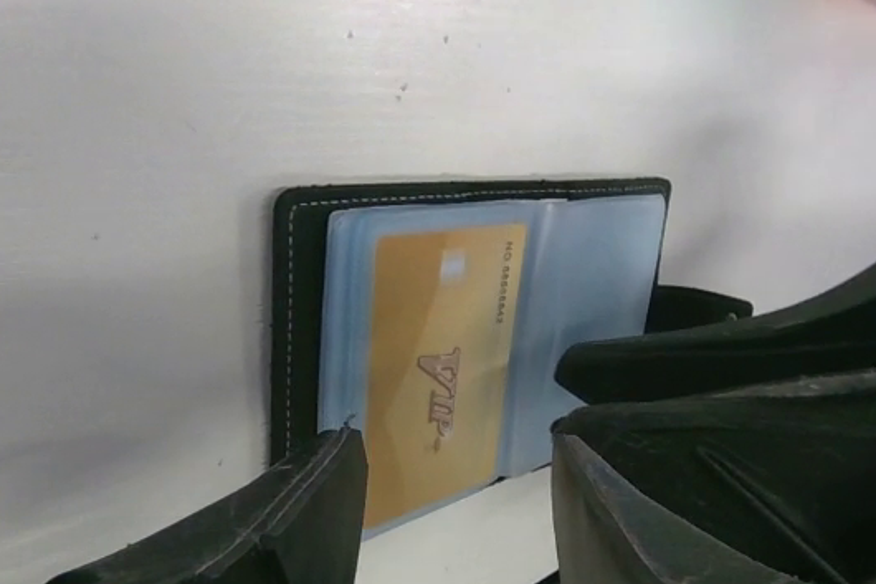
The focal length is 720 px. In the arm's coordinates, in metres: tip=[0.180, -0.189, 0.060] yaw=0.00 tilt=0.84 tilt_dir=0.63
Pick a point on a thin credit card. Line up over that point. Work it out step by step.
Thin credit card: pixel (445, 290)
Where the gripper would land: (337, 374)
Error right in the image: about 0.036 m
Error up in the image: about 0.014 m
Image right, in the arm's axes = (cos(yaw), sin(yaw)) = (cos(0.00), sin(0.00)) = (1.000, 0.000)
Image up, in the arm's axes = (-sin(yaw), cos(yaw)) = (0.000, 1.000)
Move = error right * image right + error up * image up = 0.036 * (1.000, 0.000) + 0.014 * (0.000, 1.000) = (0.036, 0.014) m
Target = tip + move = (0.180, -0.189) + (0.036, 0.014) = (0.216, -0.175) m
Length of the move = sqrt(0.036^2 + 0.014^2) = 0.039 m
Already lined up (within 0.02 m)? 0.039 >= 0.02, so no
